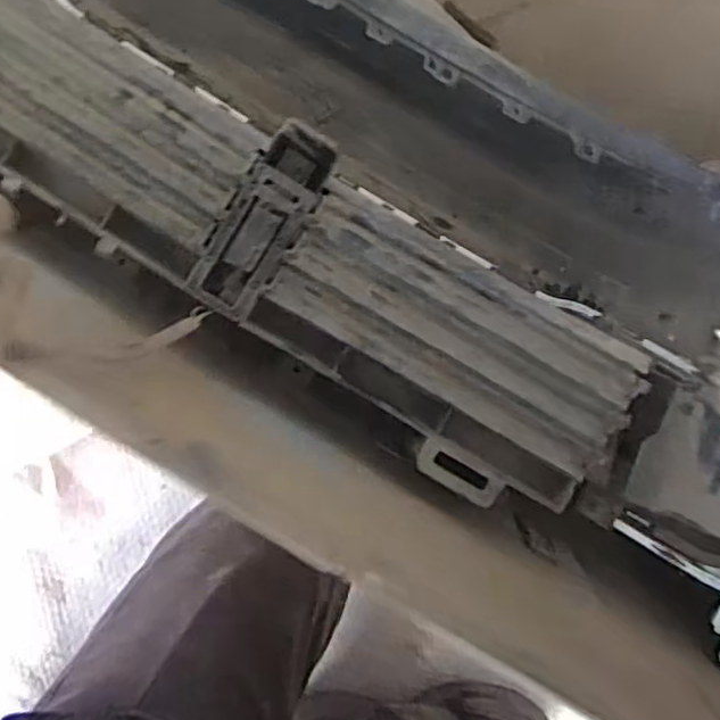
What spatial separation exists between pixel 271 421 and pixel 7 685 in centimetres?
43.3

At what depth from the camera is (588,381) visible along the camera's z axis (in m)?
0.62

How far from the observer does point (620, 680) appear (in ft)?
2.01

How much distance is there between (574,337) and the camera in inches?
23.96

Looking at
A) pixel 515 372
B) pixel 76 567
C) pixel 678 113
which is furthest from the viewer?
pixel 678 113

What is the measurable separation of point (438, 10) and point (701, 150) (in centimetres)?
34.3

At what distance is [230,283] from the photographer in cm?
57.3

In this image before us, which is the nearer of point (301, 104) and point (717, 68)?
point (301, 104)

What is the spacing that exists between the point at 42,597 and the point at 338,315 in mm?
459

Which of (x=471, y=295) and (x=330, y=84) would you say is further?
(x=330, y=84)

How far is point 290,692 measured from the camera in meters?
0.58

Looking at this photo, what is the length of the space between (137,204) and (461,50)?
33.5 centimetres

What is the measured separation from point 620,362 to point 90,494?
0.53 metres

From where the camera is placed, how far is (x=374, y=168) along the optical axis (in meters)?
0.77

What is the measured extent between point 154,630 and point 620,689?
0.35 meters

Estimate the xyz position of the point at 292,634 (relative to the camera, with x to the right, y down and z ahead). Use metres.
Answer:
(-0.057, 0.209, 0.597)

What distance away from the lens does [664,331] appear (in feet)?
2.62

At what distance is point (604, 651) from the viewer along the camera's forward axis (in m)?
0.62

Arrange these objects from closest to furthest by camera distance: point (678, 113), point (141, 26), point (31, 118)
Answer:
point (31, 118) → point (141, 26) → point (678, 113)

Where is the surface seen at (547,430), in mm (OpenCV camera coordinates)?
(149, 52, 632)

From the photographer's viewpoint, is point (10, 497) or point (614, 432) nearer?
point (614, 432)

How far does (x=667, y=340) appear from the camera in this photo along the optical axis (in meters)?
0.80

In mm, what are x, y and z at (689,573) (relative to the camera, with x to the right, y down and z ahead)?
(291, 184, 738)
